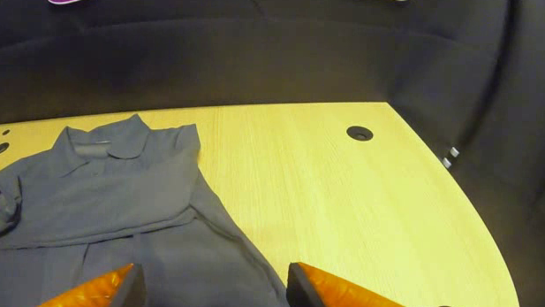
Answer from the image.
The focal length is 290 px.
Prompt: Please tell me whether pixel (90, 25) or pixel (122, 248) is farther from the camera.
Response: Of pixel (90, 25) and pixel (122, 248), the more remote from the camera is pixel (90, 25).

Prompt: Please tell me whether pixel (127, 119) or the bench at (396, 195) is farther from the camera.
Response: Of pixel (127, 119) and the bench at (396, 195), the more remote from the camera is pixel (127, 119).

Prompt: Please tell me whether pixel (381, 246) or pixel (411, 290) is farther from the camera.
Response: Of pixel (381, 246) and pixel (411, 290), the more remote from the camera is pixel (381, 246).

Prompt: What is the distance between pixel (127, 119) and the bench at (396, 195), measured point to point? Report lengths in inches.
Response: Measured in 3D, the distance from pixel (127, 119) to the bench at (396, 195) is 21.9 inches.

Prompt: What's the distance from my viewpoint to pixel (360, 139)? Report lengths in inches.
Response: The depth of pixel (360, 139) is 22.5 inches.

